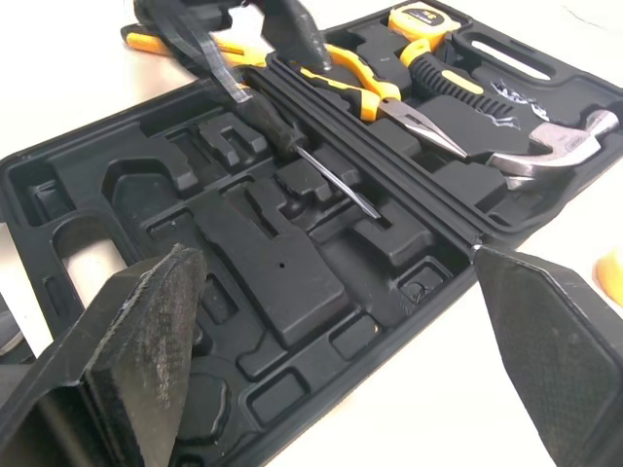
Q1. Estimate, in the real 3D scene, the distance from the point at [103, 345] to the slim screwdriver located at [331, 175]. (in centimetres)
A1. 19.0 cm

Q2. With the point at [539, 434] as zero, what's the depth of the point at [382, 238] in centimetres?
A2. 13.6 cm

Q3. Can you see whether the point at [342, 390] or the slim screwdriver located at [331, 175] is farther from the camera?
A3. The slim screwdriver located at [331, 175]

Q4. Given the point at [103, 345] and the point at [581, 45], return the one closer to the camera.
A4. The point at [103, 345]

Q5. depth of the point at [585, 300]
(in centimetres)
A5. 6.5 cm

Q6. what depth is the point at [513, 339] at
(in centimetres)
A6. 8.1 cm

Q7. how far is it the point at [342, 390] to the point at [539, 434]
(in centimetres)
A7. 9.6 cm

